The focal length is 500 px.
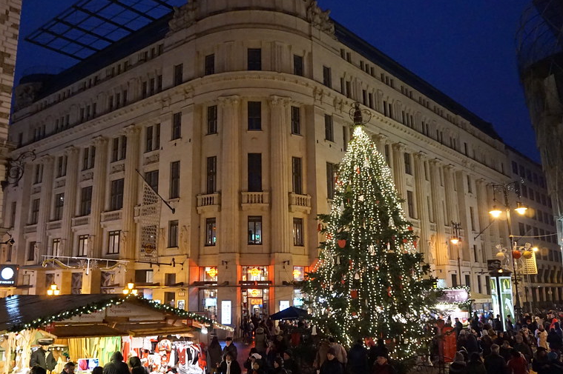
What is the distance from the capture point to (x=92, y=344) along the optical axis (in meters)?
13.7

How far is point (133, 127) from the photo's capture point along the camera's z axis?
4131 cm

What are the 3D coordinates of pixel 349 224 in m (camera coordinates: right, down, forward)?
(2.53, 1.39, 19.20)

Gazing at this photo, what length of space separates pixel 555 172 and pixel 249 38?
26.0 m

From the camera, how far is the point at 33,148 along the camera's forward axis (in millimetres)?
51586

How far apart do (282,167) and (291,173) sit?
110 cm

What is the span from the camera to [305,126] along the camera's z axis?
3801 cm

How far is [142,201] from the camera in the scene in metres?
38.8

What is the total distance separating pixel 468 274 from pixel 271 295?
32023 millimetres

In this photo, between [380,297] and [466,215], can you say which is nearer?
[380,297]

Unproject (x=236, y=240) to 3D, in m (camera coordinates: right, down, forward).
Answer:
(-3.02, 3.59, 33.90)

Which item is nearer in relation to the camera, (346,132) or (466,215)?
(346,132)

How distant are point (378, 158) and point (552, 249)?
69430 mm

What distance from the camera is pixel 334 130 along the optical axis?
40.1 metres

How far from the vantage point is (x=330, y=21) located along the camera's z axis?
4276 centimetres

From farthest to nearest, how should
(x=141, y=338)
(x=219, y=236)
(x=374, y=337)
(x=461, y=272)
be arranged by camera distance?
(x=461, y=272) > (x=219, y=236) > (x=374, y=337) > (x=141, y=338)

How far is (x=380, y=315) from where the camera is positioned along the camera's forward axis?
57.8ft

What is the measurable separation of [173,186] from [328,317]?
22.0m

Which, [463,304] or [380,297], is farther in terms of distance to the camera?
[463,304]

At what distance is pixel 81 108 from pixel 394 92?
3075 cm

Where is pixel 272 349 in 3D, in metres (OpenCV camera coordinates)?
(-0.30, 5.33, 16.59)

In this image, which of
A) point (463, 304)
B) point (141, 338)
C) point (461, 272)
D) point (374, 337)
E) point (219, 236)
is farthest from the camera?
point (461, 272)

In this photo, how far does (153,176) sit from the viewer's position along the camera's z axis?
39.6m
